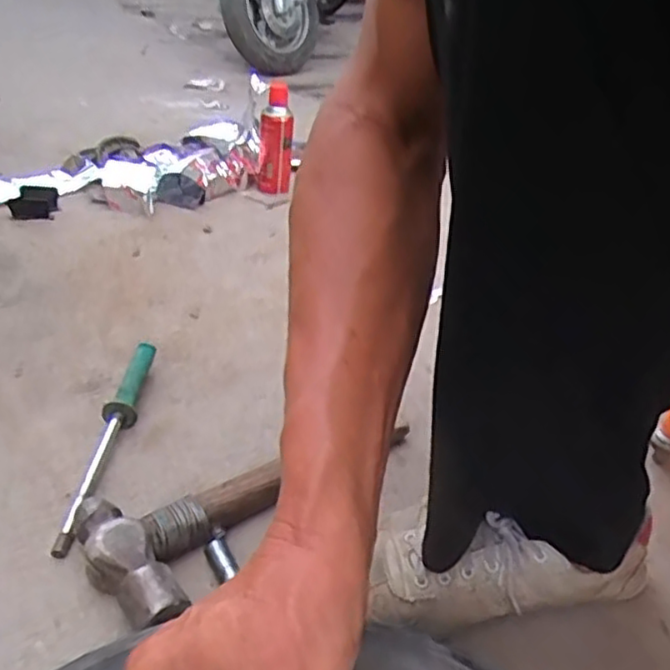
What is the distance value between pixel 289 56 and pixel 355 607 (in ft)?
7.120

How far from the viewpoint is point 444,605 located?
44.5 cm

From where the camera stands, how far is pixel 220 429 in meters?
0.642

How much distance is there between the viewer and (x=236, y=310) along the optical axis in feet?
2.782

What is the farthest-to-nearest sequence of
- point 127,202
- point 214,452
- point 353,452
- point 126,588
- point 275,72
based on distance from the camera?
point 275,72 → point 127,202 → point 214,452 → point 126,588 → point 353,452

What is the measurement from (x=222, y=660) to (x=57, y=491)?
1.189 feet

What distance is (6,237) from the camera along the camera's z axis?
962 mm

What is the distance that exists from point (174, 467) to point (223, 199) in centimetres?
68.1

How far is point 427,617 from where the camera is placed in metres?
0.442

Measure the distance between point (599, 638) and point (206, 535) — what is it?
305mm

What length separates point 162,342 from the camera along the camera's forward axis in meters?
0.761

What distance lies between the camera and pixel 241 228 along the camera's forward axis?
1.072m

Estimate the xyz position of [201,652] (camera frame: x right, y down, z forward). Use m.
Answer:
(-0.050, 0.119, 0.249)

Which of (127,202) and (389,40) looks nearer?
(389,40)

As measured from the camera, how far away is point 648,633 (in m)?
0.497

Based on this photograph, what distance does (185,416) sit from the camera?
0.653 metres

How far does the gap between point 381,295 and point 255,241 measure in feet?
2.358

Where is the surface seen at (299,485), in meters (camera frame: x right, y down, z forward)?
(-0.015, 0.066, 0.290)

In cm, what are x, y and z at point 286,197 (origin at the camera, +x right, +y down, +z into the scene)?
(-8.8, -25.0, 120.2)

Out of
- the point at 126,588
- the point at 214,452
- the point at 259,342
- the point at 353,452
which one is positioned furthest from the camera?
the point at 259,342

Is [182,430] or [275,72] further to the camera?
[275,72]

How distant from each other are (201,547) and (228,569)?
3.8 cm

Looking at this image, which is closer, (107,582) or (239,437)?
(107,582)
